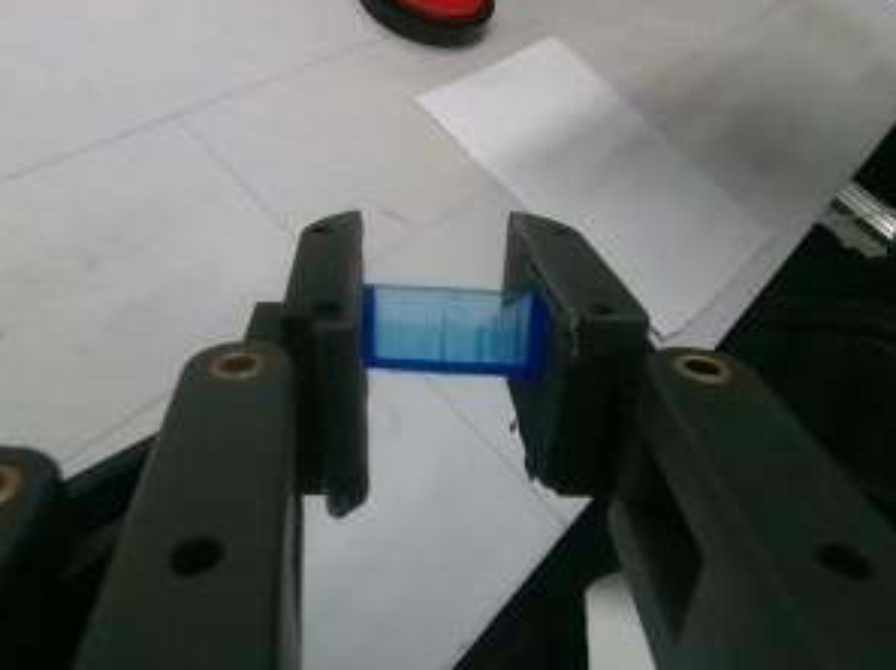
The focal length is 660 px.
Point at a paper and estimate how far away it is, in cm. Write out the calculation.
Location: (532, 113)
Edge pixels: (489, 69), (718, 288)
Size in pixels = √((718 − 489)² + (288 − 69)²) = 317 px
True size ≈ 14.5 cm
Distance = focal length × true size ÷ size in pixels = 660 × 14.5 ÷ 317 = 30.2 cm
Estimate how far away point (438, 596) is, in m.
0.179
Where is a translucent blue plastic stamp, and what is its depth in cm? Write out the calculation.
Location: (438, 330)
Edge pixels: (451, 369), (456, 291)
Size in pixels = √((456 − 451)² + (369 − 291)²) = 78 px
True size ≈ 1.2 cm
Distance = focal length × true size ÷ size in pixels = 660 × 1.2 ÷ 78 = 10.2 cm
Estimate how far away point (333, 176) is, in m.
0.250
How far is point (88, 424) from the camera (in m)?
0.176
